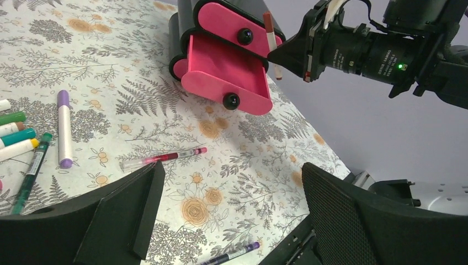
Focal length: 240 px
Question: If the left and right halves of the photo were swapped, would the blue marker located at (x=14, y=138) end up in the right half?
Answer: Yes

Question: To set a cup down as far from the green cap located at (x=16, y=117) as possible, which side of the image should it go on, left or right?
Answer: Right

